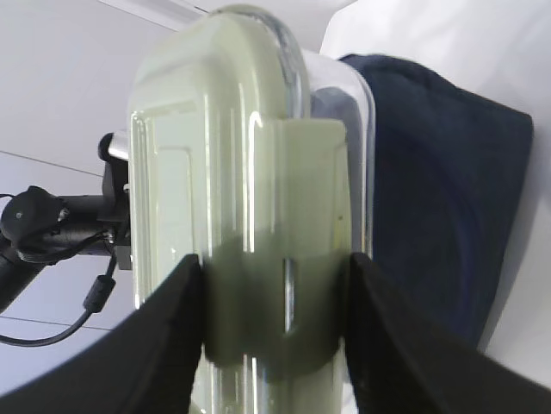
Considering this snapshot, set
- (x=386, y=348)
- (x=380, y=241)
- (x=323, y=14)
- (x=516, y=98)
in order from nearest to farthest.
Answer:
1. (x=386, y=348)
2. (x=380, y=241)
3. (x=516, y=98)
4. (x=323, y=14)

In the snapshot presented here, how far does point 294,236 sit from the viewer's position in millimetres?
98

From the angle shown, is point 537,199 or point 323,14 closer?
point 537,199

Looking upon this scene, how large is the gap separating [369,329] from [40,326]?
1268mm

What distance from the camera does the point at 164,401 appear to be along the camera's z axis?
7.3 cm

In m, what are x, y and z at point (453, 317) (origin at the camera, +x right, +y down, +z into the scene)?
(0.126, 0.090, 0.304)

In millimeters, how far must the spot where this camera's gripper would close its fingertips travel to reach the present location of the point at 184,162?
42

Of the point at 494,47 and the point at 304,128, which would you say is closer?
the point at 304,128

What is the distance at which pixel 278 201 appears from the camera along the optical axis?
97 millimetres

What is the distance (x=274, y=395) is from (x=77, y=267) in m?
1.158

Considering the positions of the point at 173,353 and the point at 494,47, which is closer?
the point at 173,353

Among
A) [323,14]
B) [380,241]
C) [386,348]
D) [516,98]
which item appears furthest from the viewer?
[323,14]

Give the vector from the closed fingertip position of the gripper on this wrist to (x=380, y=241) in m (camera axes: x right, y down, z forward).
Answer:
(0.066, 0.006, 0.145)

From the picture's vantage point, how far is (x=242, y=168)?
0.329 feet

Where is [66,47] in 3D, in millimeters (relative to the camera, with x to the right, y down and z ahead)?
(-447, -304, 904)

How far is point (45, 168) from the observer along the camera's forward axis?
0.980 m

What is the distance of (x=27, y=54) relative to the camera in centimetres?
88.6

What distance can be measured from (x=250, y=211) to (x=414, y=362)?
0.157ft

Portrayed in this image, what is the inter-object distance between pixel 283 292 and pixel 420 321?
1.21 inches

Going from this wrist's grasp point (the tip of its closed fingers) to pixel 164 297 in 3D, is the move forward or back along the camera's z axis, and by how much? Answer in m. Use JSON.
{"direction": "back", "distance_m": 0.030}

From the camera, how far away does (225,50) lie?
10.6 cm

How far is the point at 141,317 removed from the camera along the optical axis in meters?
0.083

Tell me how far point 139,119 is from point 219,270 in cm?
7.7

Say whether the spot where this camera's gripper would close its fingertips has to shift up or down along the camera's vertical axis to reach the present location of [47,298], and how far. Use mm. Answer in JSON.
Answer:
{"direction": "down", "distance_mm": 256}

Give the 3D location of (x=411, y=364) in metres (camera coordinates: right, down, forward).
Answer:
(0.021, 0.028, 0.068)

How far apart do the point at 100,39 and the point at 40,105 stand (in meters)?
0.195

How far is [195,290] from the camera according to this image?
9.8 cm
